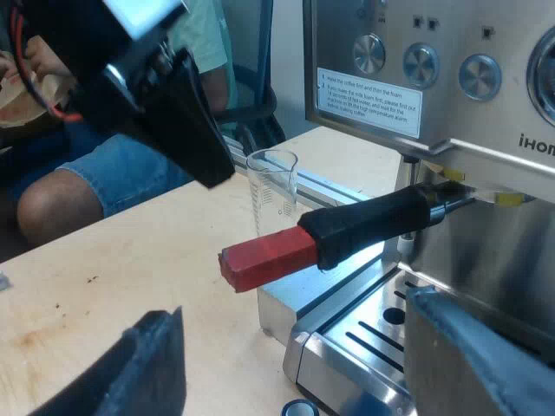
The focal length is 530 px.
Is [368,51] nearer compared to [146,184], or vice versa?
[368,51]

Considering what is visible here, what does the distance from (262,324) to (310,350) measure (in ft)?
0.325

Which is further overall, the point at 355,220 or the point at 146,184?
the point at 146,184

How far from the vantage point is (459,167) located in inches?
10.36

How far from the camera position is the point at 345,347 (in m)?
0.395

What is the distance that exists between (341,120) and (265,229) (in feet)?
0.894

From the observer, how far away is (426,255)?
45.3 centimetres

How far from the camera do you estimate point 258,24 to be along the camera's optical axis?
129.3cm

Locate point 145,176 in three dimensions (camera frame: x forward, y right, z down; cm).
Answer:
(108.8, -28.7, -8.5)

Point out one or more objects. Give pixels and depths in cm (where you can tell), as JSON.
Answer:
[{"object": "clear measuring glass", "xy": [273, 186]}, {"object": "handle", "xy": [368, 227], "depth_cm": 29.3}]

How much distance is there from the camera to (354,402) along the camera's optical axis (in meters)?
0.382

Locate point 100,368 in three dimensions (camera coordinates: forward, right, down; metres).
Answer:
(0.087, -0.030, 0.025)

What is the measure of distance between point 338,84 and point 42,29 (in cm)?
15.2

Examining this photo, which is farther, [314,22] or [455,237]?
[455,237]

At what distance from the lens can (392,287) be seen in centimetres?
44.8

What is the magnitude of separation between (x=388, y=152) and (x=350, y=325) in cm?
44.0

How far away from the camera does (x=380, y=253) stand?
50.1cm

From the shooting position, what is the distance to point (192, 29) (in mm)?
1157
